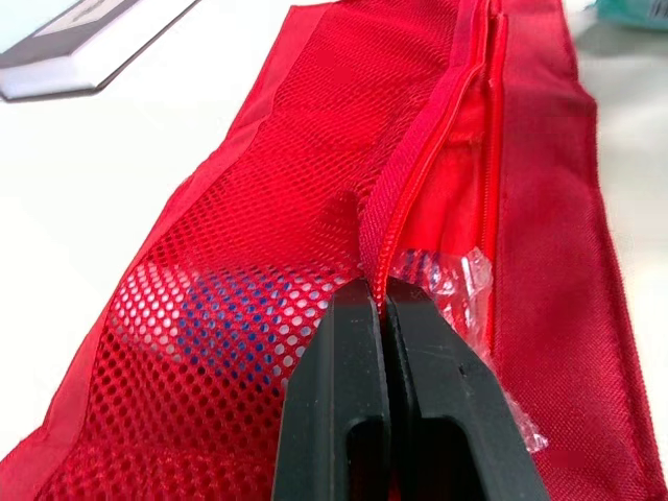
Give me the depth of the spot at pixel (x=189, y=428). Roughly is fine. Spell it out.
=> Ten centimetres
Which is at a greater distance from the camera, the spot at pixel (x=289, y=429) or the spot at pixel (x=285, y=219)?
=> The spot at pixel (x=285, y=219)
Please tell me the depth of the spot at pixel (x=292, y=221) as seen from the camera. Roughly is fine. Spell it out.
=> Thirteen centimetres
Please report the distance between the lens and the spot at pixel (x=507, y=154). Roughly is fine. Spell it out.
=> Fourteen centimetres
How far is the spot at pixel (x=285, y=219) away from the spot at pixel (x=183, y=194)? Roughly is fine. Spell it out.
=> Six centimetres
